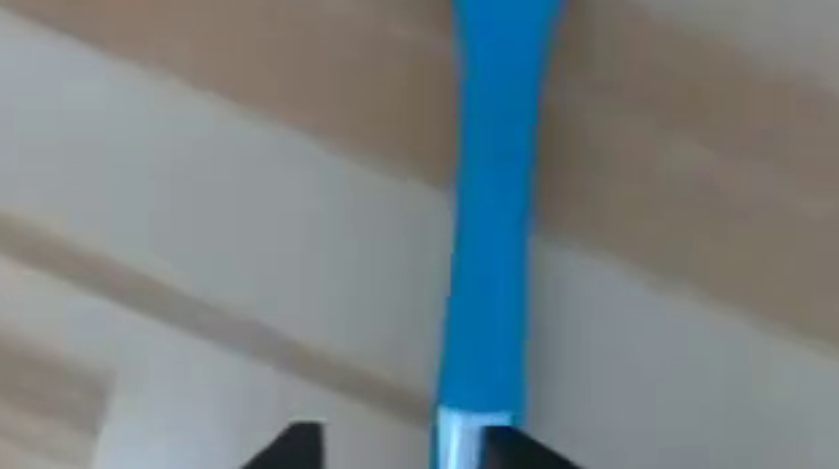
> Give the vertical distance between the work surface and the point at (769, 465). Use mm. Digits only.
0
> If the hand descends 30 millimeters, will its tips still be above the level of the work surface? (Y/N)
Y
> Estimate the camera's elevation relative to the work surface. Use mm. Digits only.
135
